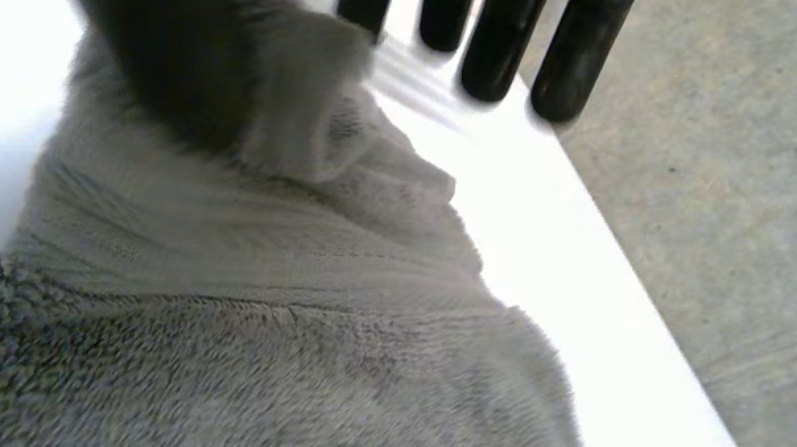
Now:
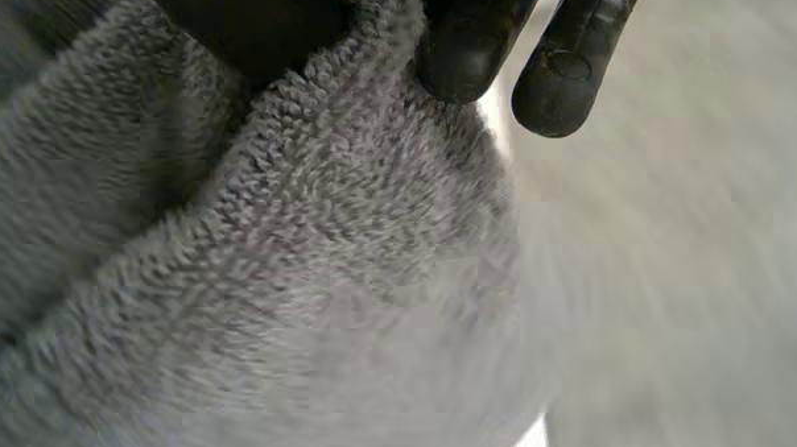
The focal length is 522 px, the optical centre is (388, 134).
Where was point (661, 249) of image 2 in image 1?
[775, 196]
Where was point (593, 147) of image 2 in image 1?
[653, 116]
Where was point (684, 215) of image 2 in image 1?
[784, 152]
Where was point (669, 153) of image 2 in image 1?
[738, 94]
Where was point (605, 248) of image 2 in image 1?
[711, 216]
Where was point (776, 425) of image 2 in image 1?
out of view
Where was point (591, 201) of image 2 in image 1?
[676, 171]
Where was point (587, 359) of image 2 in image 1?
[745, 342]
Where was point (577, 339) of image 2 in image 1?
[724, 324]
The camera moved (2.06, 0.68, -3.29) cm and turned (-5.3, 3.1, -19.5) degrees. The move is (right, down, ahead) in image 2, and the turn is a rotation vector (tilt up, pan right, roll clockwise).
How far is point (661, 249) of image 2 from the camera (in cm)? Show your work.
Same point in image 1: (775, 196)
Lens distortion: small
Without the rotation = (775, 196) rotated by (5.3, -3.1, 19.5) degrees = (695, 261)
Shift in x = 695 − 661 = 34 px
Pixels from centre = 695 − 388 = 307 px
Depth = (focal length × move right − pixels from centre × move ahead) ÷ shift = (522 × 2.06 − 307 × (-3.29)) ÷ 34 = (1075.32 − (-1010.03)) ÷ 34 = 2085.35 ÷ 34 = 61.3 cm
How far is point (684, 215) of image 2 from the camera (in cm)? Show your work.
Same point in image 1: (784, 152)
Lens distortion: small
Without the rotation = (784, 152) rotated by (5.3, -3.1, 19.5) degrees = (719, 225)
Shift in x = 719 − 684 = 35 px
Pixels from centre = 719 − 388 = 331 px
Depth = (focal length × move right − pixels from centre × move ahead) ÷ shift = (522 × 2.06 − 331 × (-3.29)) ÷ 35 = (1075.32 − (-1088.99)) ÷ 35 = 2164.31 ÷ 35 = 61.8 cm
